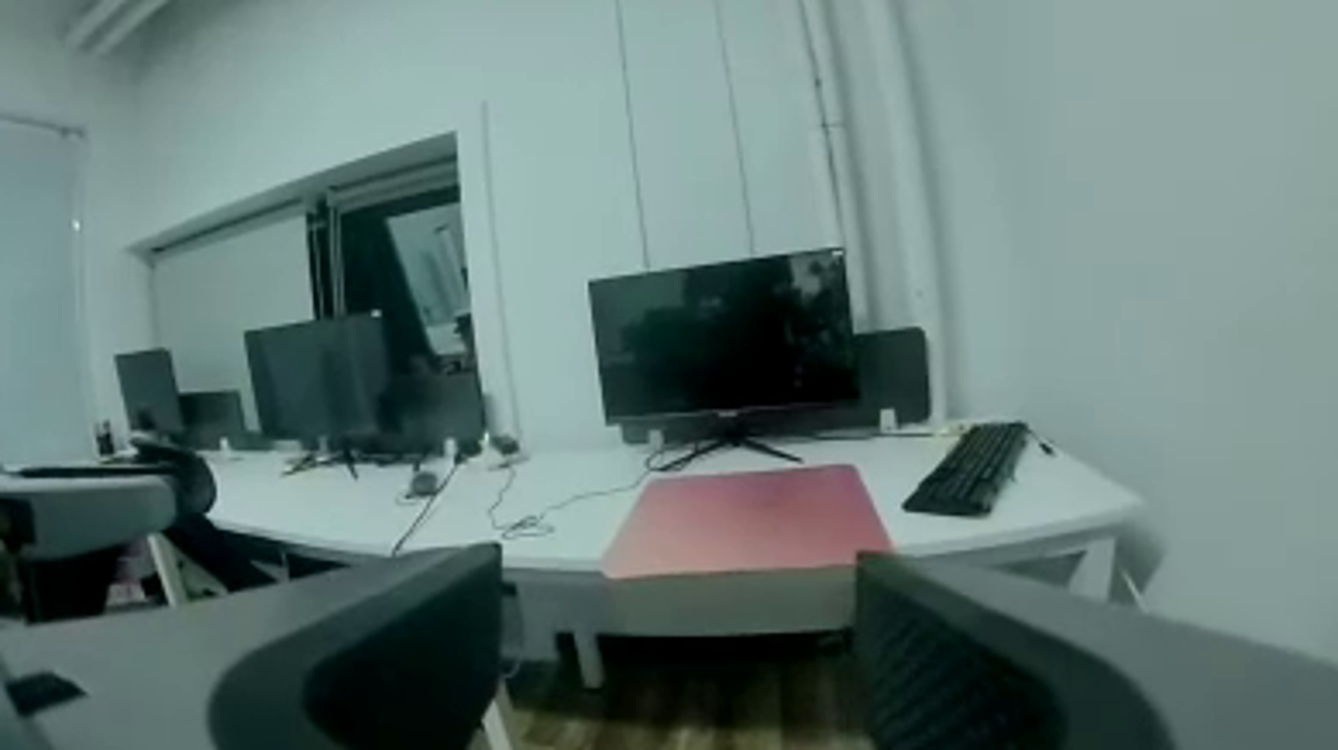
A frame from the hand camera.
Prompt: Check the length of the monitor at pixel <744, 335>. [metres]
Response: 0.62 m.

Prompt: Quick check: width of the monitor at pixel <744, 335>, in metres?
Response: 0.35 m.

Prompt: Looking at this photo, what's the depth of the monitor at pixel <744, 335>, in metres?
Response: 1.21 m.

